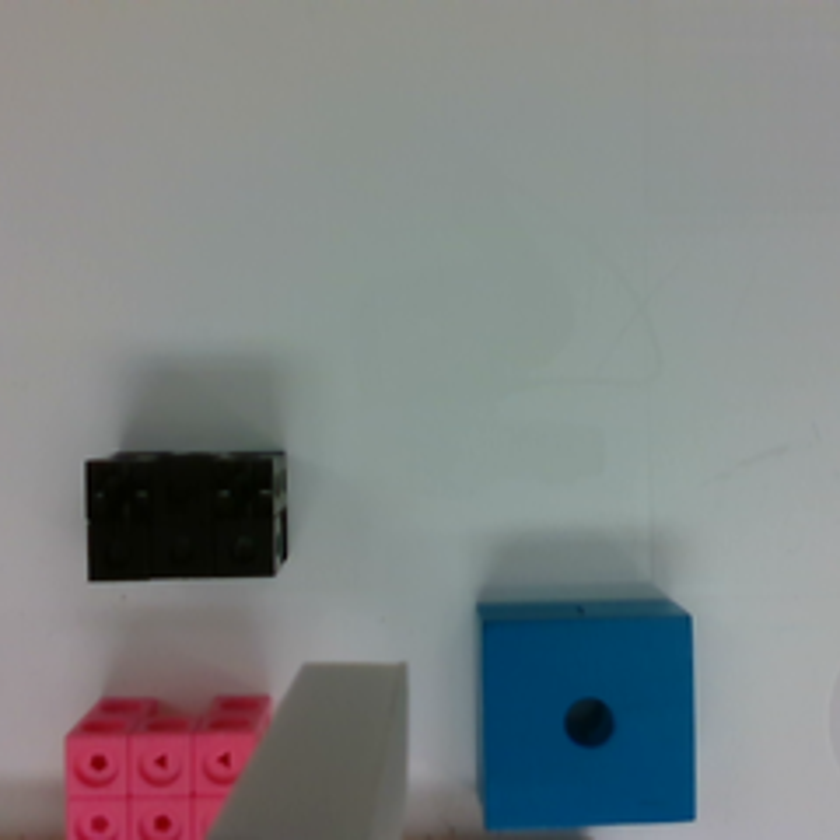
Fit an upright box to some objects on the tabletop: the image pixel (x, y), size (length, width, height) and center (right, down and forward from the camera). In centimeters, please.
pink block: [257, 705]; [2.1, 0.5, 1.7]; [-6.0, 9.8, 37.2] cm
blue cube block: [589, 719]; [7.2, 6.9, 2.9]; [5.6, 9.8, 36.7] cm

